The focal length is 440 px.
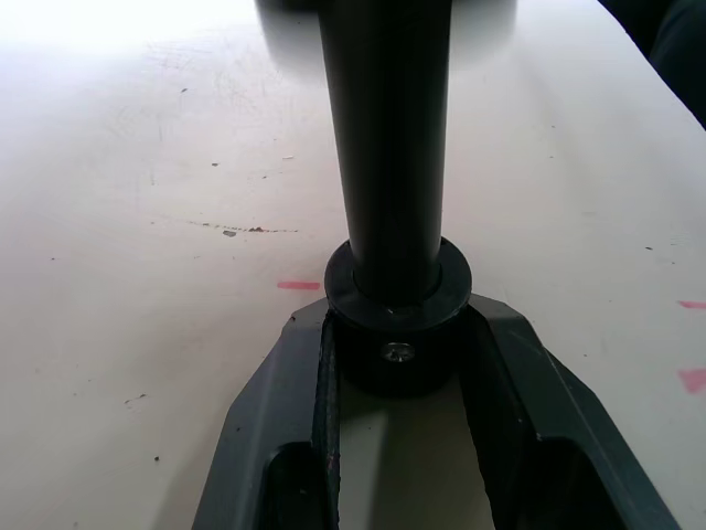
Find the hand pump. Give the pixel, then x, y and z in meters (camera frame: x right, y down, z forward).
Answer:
(386,166), at (0.005, -0.014, 0.062)

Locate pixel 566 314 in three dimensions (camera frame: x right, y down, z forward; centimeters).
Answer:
(5.4, 1.2, 11.0)

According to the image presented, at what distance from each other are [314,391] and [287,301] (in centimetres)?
5.3

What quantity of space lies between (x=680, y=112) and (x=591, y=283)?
11.6cm

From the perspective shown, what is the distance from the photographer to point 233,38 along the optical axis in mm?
234

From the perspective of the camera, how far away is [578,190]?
0.145 m

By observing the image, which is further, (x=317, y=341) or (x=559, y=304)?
(x=559, y=304)

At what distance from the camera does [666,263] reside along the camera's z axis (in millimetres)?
122

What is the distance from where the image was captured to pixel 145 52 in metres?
0.226

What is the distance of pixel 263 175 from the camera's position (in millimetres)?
153

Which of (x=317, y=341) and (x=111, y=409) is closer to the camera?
(x=317, y=341)

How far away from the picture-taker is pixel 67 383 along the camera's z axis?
0.325ft

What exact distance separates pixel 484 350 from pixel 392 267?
2.1 cm

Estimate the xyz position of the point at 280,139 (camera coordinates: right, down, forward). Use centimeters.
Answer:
(-2.9, -5.0, 17.0)

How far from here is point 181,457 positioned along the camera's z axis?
0.087 metres

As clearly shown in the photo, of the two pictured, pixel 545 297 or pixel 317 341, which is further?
pixel 545 297

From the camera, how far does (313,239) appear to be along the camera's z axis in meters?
0.130
